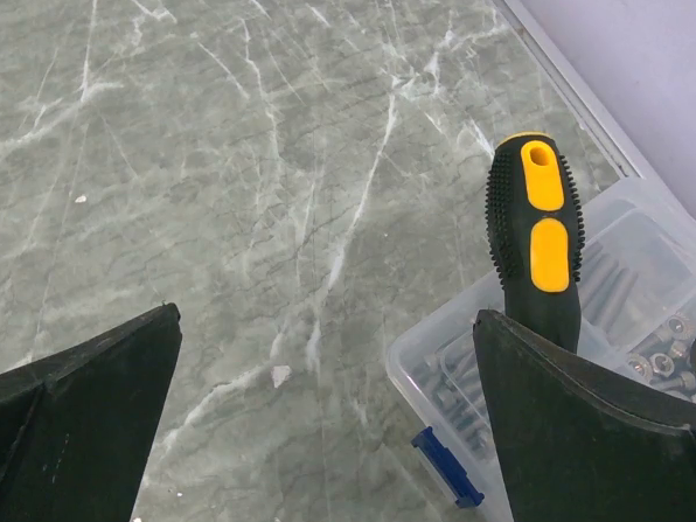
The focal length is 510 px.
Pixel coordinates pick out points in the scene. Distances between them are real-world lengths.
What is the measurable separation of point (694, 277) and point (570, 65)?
0.171m

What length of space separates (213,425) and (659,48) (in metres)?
0.300

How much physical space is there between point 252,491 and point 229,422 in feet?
0.089

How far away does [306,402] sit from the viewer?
0.204 meters

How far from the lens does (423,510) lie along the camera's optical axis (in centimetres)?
18.6

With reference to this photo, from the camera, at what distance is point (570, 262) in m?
0.157

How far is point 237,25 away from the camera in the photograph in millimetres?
310

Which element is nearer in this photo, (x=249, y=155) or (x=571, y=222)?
(x=571, y=222)

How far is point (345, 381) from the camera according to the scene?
0.208 metres

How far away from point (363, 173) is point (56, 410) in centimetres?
19.4

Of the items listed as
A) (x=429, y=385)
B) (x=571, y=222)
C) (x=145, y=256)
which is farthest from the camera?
(x=145, y=256)

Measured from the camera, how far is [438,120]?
0.909ft

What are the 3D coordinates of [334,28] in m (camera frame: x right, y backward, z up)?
(-0.008, -0.311, 0.143)

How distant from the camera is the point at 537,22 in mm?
332

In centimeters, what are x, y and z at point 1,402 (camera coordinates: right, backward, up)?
(-5.4, -7.8, -2.2)

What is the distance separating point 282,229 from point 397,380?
0.298 ft

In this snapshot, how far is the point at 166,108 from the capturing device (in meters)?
0.276

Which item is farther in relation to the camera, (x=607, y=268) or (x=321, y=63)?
(x=321, y=63)

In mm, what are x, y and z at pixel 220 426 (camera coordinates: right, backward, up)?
(-50, -198, -65)

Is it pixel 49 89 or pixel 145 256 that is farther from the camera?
pixel 49 89

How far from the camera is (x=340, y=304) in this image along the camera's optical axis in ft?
0.736

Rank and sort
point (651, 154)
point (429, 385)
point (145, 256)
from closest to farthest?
point (429, 385)
point (145, 256)
point (651, 154)
